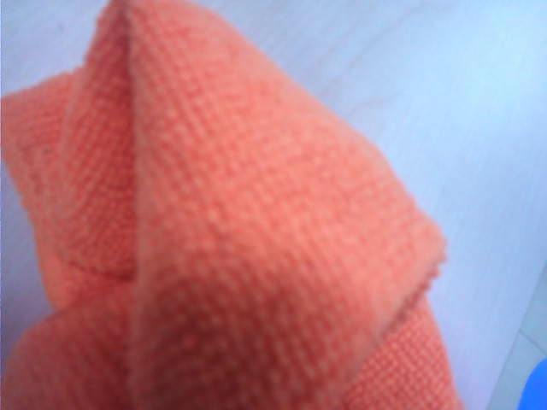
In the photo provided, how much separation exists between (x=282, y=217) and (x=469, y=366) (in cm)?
12.0

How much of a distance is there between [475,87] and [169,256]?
13.8cm

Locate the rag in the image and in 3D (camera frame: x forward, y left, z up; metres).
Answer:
[232, 239], at (0.061, 0.008, -0.005)

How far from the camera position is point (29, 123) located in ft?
0.25

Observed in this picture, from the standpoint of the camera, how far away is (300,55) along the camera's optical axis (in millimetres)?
119

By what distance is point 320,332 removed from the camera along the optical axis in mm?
62

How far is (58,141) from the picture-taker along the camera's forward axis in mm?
77

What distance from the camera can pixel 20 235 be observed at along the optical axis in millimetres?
88

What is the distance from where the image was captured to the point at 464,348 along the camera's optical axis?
14.3cm

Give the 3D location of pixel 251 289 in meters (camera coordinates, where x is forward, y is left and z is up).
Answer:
(0.060, 0.005, -0.013)

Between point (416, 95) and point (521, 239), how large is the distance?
75mm

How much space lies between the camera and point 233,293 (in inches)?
2.36

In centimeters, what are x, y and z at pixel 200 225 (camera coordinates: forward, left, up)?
(6.1, 1.3, -0.3)

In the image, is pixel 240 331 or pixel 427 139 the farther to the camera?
pixel 427 139

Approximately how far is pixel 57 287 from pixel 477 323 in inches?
5.47

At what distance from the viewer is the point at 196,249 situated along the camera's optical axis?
0.06 meters

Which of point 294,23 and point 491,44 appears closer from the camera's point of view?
point 294,23

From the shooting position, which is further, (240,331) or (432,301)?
(432,301)
